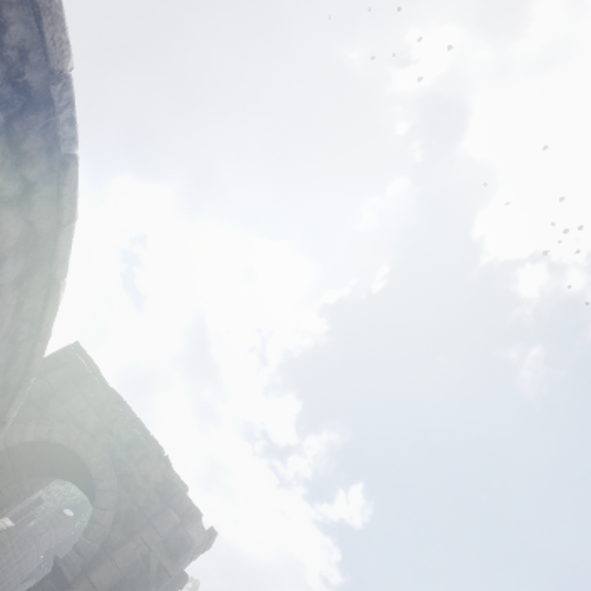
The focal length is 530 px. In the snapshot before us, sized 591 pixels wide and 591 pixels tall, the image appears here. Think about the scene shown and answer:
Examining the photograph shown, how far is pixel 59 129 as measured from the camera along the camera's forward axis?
349 centimetres

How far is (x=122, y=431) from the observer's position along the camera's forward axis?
16785 mm

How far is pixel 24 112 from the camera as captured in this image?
3.23m

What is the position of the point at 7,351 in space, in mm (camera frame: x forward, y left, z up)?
(5053, 2695, -491)

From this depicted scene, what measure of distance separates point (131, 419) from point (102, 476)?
6.23 feet

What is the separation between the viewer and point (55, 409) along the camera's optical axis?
16651 mm

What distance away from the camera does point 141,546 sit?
48.7 ft

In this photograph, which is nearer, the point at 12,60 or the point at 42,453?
the point at 12,60

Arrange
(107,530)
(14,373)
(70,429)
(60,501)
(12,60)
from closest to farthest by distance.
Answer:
(12,60) < (14,373) < (107,530) < (70,429) < (60,501)

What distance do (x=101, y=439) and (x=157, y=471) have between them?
1.97 m

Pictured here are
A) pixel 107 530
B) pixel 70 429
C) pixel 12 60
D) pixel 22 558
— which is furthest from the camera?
pixel 22 558

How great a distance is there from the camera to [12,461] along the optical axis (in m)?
16.4

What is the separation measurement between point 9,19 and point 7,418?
4.52m

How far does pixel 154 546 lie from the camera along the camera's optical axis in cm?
1344

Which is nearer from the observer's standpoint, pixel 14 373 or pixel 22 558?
pixel 14 373

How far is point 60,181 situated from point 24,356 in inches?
88.8

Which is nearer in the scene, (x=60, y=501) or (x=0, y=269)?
(x=0, y=269)

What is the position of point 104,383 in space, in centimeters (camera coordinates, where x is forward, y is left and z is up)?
(1784, 633, -277)

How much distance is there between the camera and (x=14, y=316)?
15.5 ft

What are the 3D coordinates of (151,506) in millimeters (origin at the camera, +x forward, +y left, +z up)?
(15726, 4159, -5896)

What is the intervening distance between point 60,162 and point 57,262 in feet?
3.54

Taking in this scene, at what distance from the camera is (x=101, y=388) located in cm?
1743

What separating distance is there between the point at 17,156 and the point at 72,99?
52 centimetres
